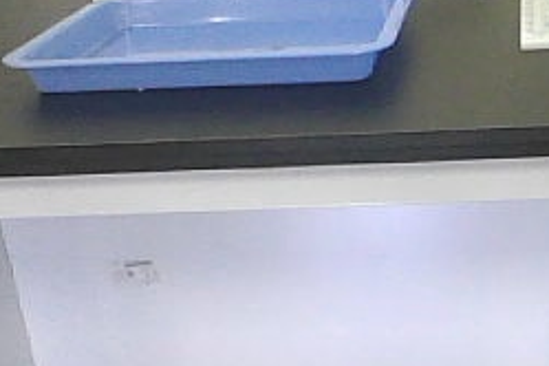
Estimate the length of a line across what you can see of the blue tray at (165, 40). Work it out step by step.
True size ≈ 33.4 cm
Edges: (20, 47), (397, 31)
Size in the image = √((397 − 20)² + (47 − 31)²) = 377 px
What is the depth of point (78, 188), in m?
0.818
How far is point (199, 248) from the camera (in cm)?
124.3
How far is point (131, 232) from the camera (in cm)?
124.2
